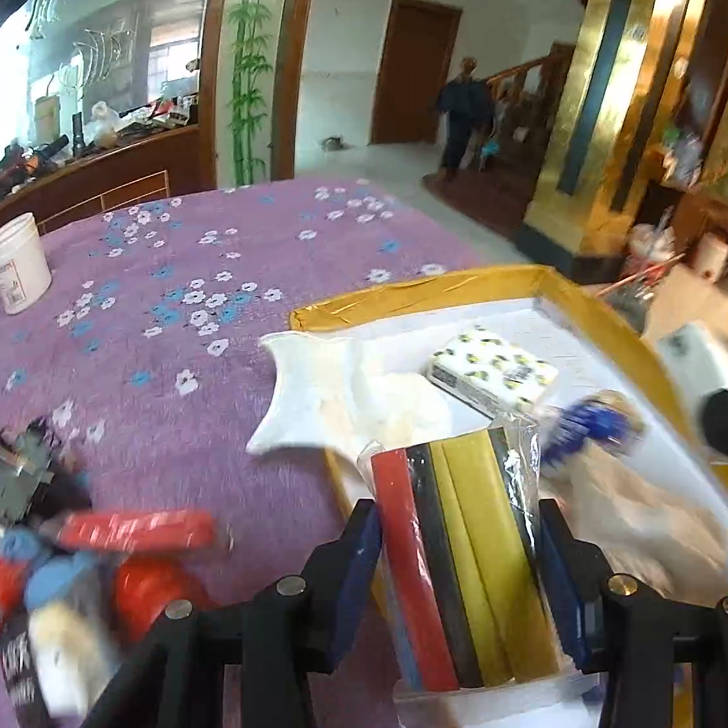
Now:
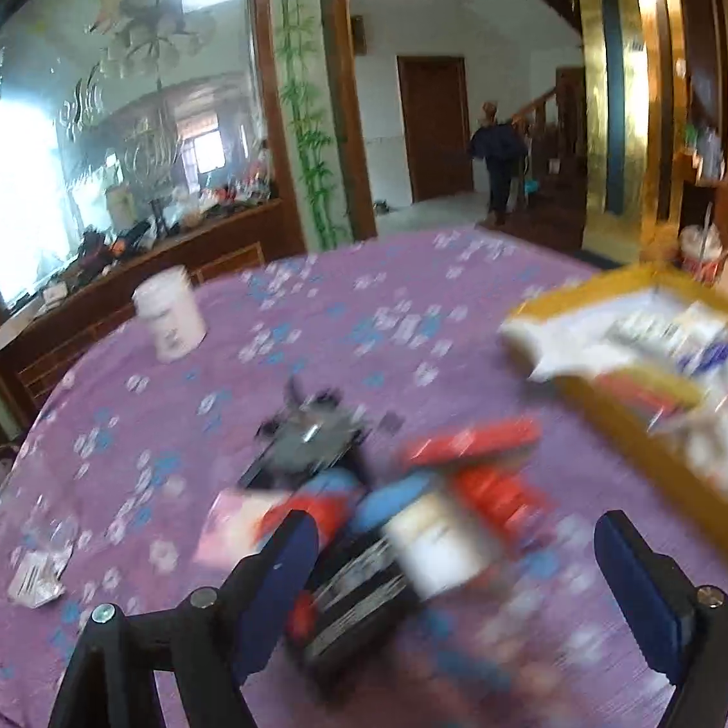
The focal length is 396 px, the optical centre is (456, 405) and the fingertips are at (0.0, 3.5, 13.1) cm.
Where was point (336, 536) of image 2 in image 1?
[12, 605]
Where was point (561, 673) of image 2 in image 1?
out of view
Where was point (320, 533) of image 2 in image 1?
out of view
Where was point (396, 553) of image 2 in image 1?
[32, 655]
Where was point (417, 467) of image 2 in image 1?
[76, 549]
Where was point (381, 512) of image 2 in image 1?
[37, 597]
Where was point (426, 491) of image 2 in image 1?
[57, 595]
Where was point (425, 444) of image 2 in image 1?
[87, 522]
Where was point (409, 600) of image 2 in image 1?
[44, 706]
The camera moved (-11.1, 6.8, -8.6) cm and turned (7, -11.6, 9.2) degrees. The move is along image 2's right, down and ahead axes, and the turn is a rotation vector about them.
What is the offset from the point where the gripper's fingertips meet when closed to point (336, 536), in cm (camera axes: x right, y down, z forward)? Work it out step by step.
Match in image 1: (12, 605)
Lens distortion: too large to triangulate
Depth ≈ 17.5 cm
Right of the camera ≈ -5.7 cm
Down from the camera ≈ 6.2 cm
Offset = (right, down, depth) − fingertips = (-5.7, 6.2, 17.5) − (0.0, 3.5, 13.1) = (-5.7, 2.7, 4.4) cm
Between the fingers? no
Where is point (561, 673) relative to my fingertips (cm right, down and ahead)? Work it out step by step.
Match in image 1: out of view, so can't triangulate
Depth ≈ 15.4 cm
Right of the camera ≈ 5.1 cm
Down from the camera ≈ 12.9 cm
Offset = (right, down, depth) − fingertips = (5.1, 12.9, 15.4) − (0.0, 3.5, 13.1) = (5.1, 9.4, 2.3) cm
Between the fingers? no
